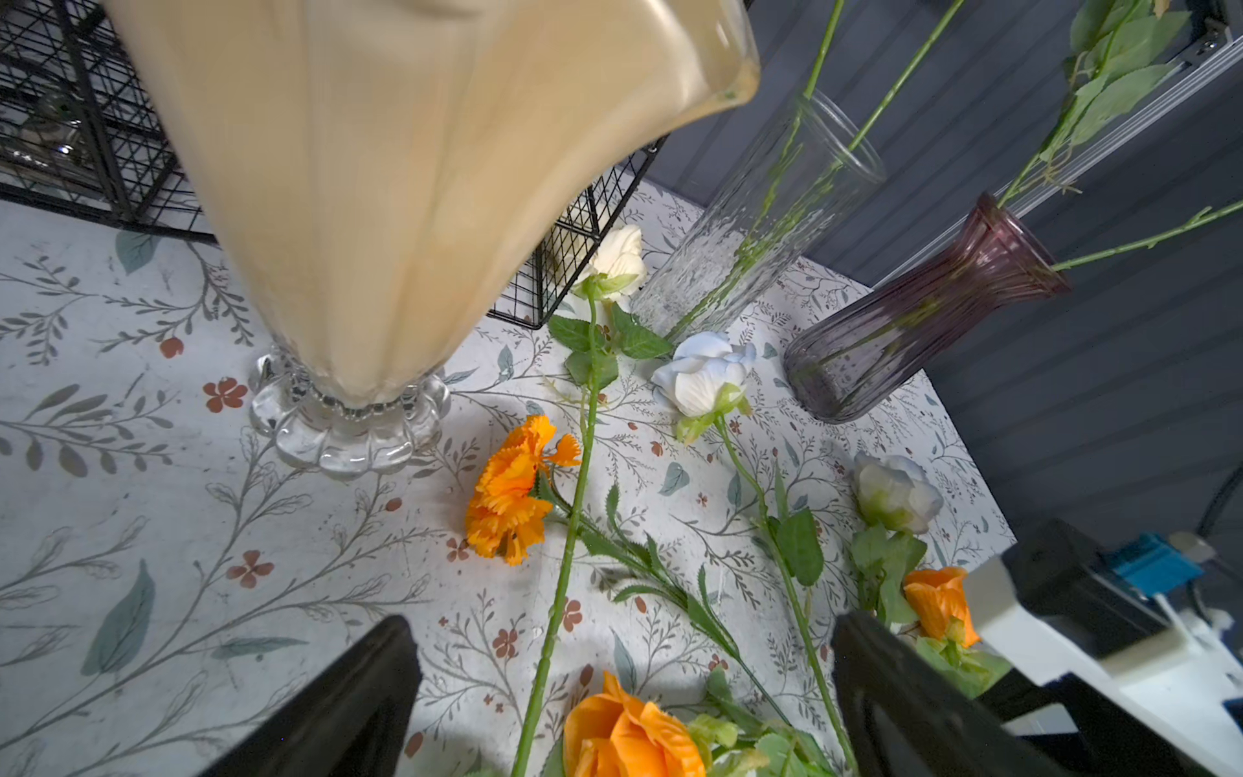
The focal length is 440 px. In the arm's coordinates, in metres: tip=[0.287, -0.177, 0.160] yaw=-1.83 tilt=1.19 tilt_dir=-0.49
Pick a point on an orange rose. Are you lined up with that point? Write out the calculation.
Orange rose: at (623, 740)
Going straight down, the gripper lands at: (461, 695)
Offset right in the image ≈ 0.058 m
Offset up in the image ≈ -0.016 m
Image right, in the arm's axes = (cos(yaw), sin(yaw)) = (cos(-1.83), sin(-1.83)) = (-0.256, -0.967)
Image up, in the arm's axes = (-sin(yaw), cos(yaw)) = (0.967, -0.256)
Move = offset right × image right + offset up × image up = 0.058 × (-0.256, -0.967) + (-0.016) × (0.967, -0.256) = (-0.030, -0.052) m
Target = tip + move = (0.287, -0.177) + (-0.030, -0.052) = (0.257, -0.229) m
Distance to move = √((-0.030)² + (-0.052)²) = 0.060 m
Lined up (within 0.02 m)? 0.060 ≥ 0.02, so no
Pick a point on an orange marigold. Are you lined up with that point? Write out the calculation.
Orange marigold: at (507, 513)
Going straight down, the gripper lands at: (461, 695)
Offset right in the image ≈ -0.001 m
Offset up in the image ≈ 0.066 m
Image right, in the arm's axes = (cos(yaw), sin(yaw)) = (cos(-1.83), sin(-1.83)) = (-0.256, -0.967)
Image up, in the arm's axes = (-sin(yaw), cos(yaw)) = (0.967, -0.256)
Move = offset right × image right + offset up × image up = -0.001 × (-0.256, -0.967) + 0.066 × (0.967, -0.256) = (0.064, -0.016) m
Target = tip + move = (0.287, -0.177) + (0.064, -0.016) = (0.351, -0.193) m
Distance to move = √(0.064² + (-0.016)²) = 0.066 m
Lined up (within 0.02 m)? 0.066 ≥ 0.02, so no
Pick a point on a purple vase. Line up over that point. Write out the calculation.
Purple vase: at (874, 344)
Going straight down, the gripper lands at: (461, 695)
Offset right in the image ≈ 0.309 m
Offset up in the image ≈ 0.266 m
Image right, in the arm's axes = (cos(yaw), sin(yaw)) = (cos(-1.83), sin(-1.83)) = (-0.256, -0.967)
Image up, in the arm's axes = (-sin(yaw), cos(yaw)) = (0.967, -0.256)
Move = offset right × image right + offset up × image up = 0.309 × (-0.256, -0.967) + 0.266 × (0.967, -0.256) = (0.178, -0.367) m
Target = tip + move = (0.287, -0.177) + (0.178, -0.367) = (0.465, -0.544) m
Distance to move = √(0.178² + (-0.367)²) = 0.408 m
Lined up already (within 0.02 m)? 0.408 ≥ 0.02, so no
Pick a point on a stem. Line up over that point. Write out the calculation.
Stem: at (593, 403)
Going straight down, the gripper lands at: (461, 695)
Offset right in the image ≈ 0.050 m
Offset up in the image ≈ 0.156 m
Image right, in the arm's axes = (cos(yaw), sin(yaw)) = (cos(-1.83), sin(-1.83)) = (-0.256, -0.967)
Image up, in the arm's axes = (-sin(yaw), cos(yaw)) = (0.967, -0.256)
Move = offset right × image right + offset up × image up = 0.050 × (-0.256, -0.967) + 0.156 × (0.967, -0.256) = (0.138, -0.088) m
Target = tip + move = (0.287, -0.177) + (0.138, -0.088) = (0.425, -0.265) m
Distance to move = √(0.138² + (-0.088)²) = 0.164 m
Lined up already (within 0.02 m)? 0.164 ≥ 0.02, so no
